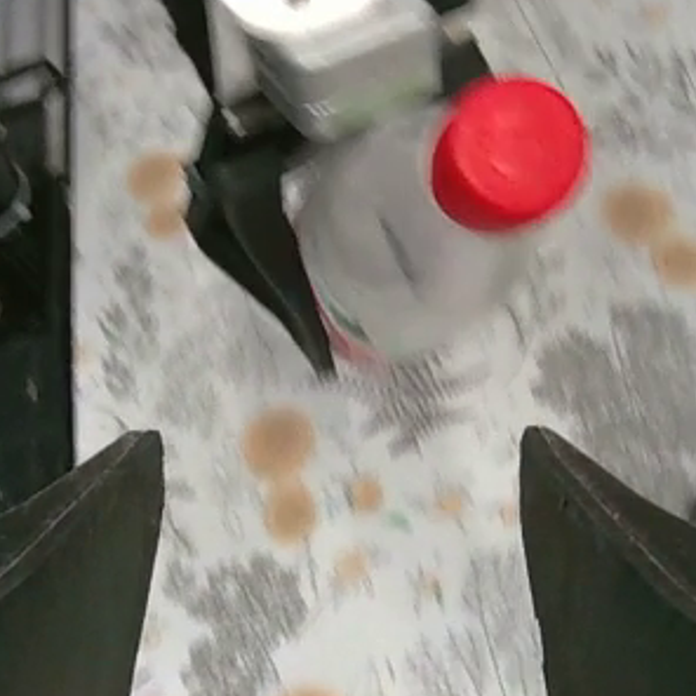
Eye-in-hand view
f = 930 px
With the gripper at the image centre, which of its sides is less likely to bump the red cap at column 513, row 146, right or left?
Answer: left
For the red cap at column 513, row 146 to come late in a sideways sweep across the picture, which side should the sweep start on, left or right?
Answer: left
